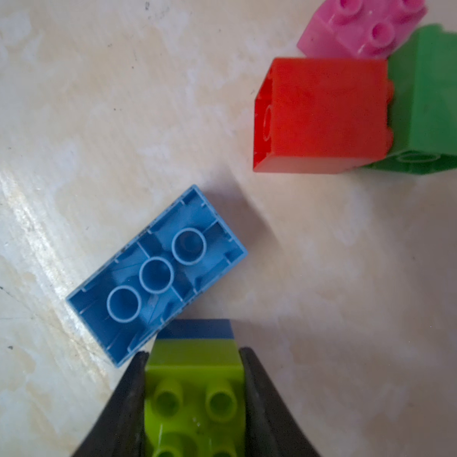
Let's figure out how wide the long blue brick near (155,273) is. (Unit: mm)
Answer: Best guess: 30mm.
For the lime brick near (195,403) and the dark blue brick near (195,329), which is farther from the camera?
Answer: Probably the dark blue brick.
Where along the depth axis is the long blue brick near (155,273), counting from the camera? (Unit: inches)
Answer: It's about 4in away.
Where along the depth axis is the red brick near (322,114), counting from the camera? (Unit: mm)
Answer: Close to 85mm.
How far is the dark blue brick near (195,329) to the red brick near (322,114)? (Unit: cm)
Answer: Straight line: 9cm.
